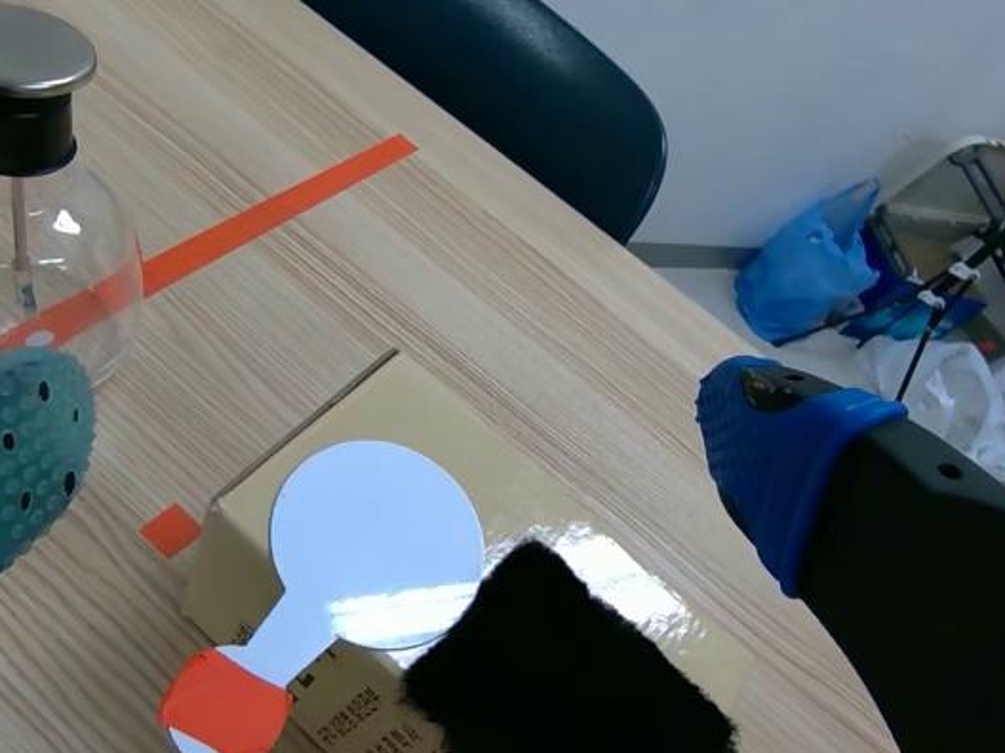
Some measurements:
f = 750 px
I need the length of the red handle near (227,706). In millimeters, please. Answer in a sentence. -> The actual length of the red handle near (227,706) is close to 31 mm.
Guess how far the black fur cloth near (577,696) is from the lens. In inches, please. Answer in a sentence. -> The camera is separated from the black fur cloth near (577,696) by 8.7 in.
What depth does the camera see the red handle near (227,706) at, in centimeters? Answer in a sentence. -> Measured from the camera, the red handle near (227,706) is 19.2 cm away.
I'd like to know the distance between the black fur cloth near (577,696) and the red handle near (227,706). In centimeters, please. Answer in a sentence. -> Taking depth into account, the black fur cloth near (577,696) and the red handle near (227,706) are 10.0 cm apart.
